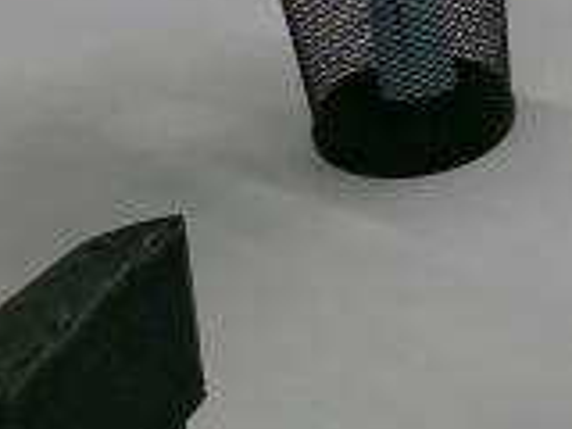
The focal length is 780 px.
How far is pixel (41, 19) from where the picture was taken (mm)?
502 mm
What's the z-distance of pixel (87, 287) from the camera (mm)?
80 mm
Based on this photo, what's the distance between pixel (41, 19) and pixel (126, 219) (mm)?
242 mm
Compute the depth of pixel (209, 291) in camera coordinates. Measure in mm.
264 mm
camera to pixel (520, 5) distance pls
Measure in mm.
384 mm
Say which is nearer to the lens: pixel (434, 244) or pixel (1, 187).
pixel (434, 244)
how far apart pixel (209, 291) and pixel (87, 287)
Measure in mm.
185 mm
